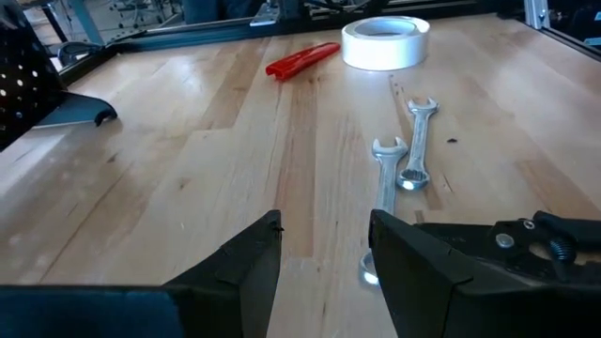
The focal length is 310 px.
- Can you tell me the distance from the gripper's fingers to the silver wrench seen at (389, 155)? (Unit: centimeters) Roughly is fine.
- Close to 15 cm.
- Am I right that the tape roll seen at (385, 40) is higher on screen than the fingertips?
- Yes.
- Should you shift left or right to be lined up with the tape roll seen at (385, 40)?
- Pretty sure it's right.
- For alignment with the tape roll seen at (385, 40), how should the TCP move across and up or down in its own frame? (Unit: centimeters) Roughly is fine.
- You'd move 9 cm right and 8 cm up.
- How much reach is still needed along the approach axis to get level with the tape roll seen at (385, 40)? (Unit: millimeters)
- 301 mm ahead.
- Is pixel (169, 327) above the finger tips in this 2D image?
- No.
